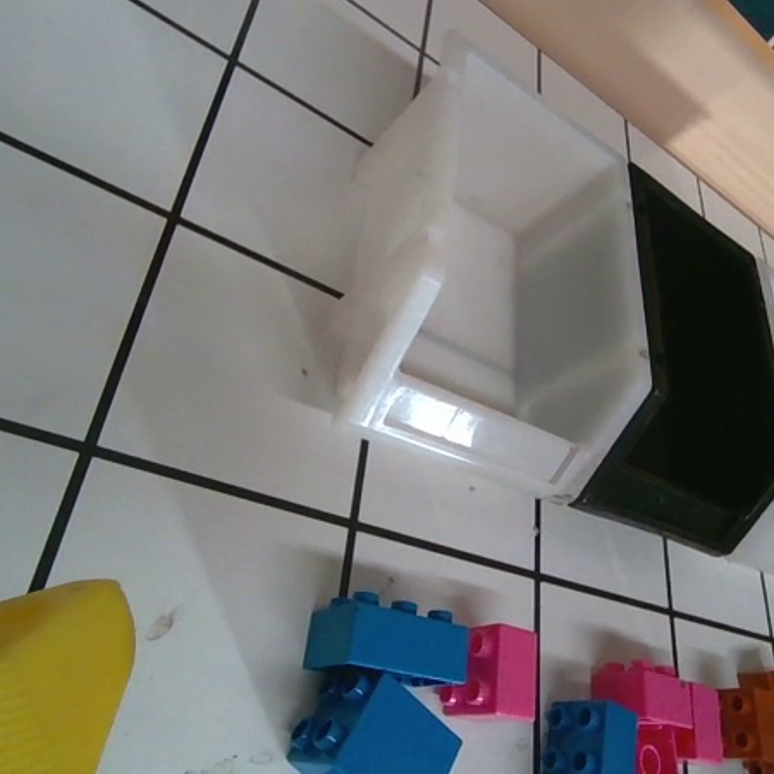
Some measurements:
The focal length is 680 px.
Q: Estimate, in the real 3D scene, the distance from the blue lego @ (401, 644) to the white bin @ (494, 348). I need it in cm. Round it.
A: Around 17 cm.
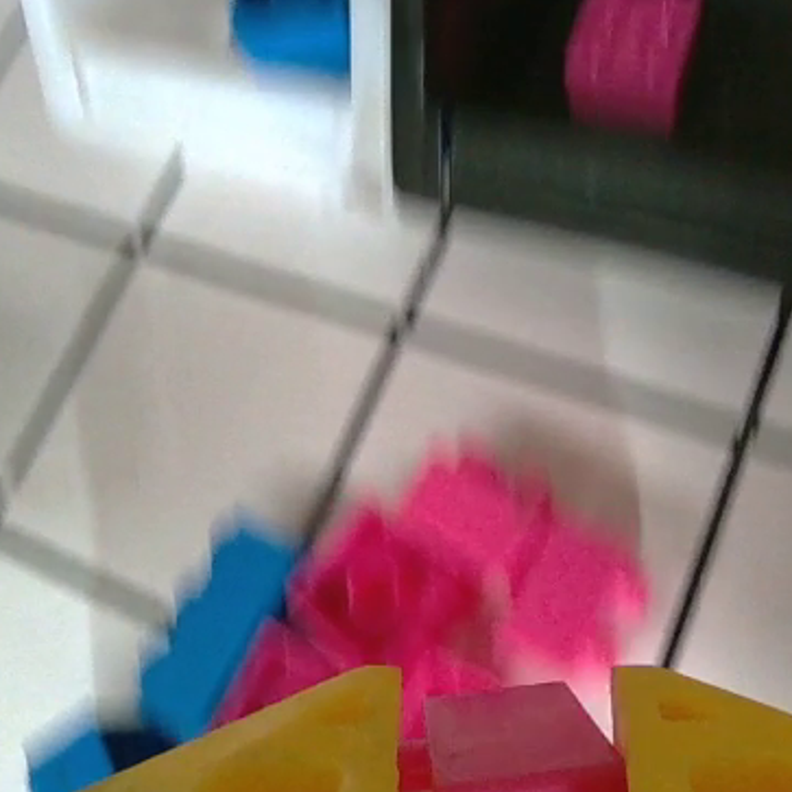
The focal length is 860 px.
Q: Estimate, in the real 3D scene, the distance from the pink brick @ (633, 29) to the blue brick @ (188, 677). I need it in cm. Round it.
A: Around 20 cm.
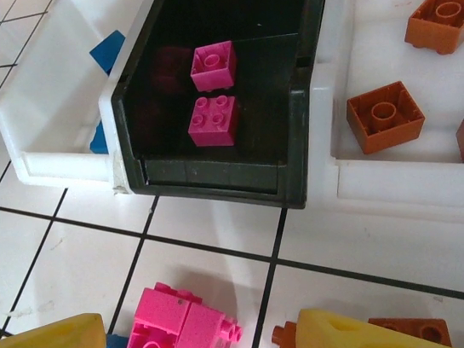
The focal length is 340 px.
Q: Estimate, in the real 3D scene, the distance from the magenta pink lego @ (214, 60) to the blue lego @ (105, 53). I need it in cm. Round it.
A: Around 9 cm.
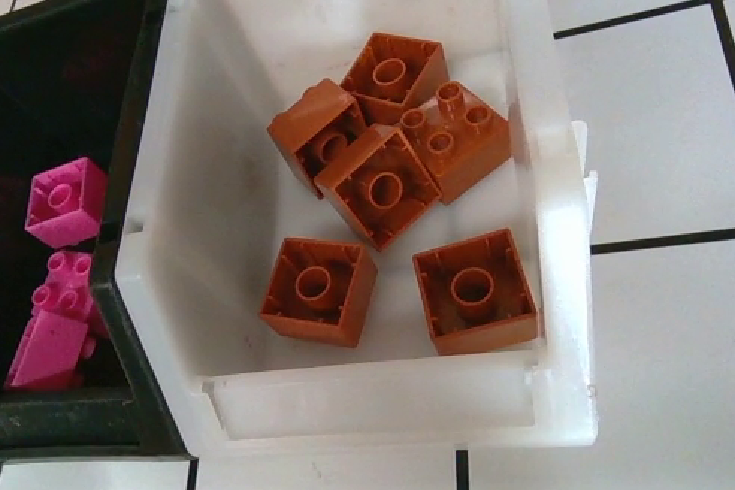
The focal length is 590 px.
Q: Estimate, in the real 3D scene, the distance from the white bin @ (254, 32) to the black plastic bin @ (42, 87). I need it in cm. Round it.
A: Around 11 cm.
